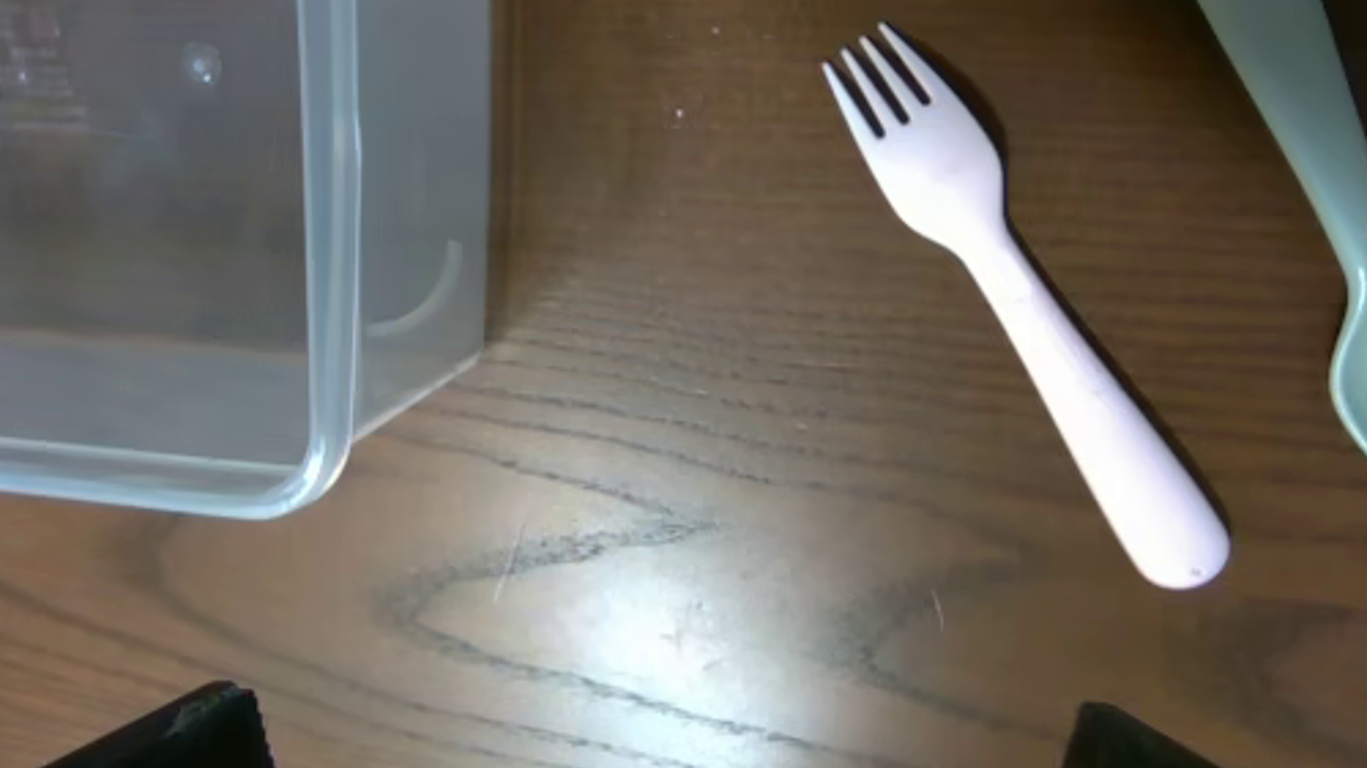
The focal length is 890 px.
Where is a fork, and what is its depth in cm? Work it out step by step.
Position in the image: (922, 143)
Edge pixels: (858, 41), (1197, 583)
Apparent span = sqrt((1197 - 858)^2 + (583 - 41)^2) = 639 px
Actual span ≈ 15.8 cm
Distance = focal length * actual span / apparent span = 890 * 15.8 / 639 = 22.0 cm
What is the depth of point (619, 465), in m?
0.253
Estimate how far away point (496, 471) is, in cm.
26.2
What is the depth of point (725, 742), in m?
0.268
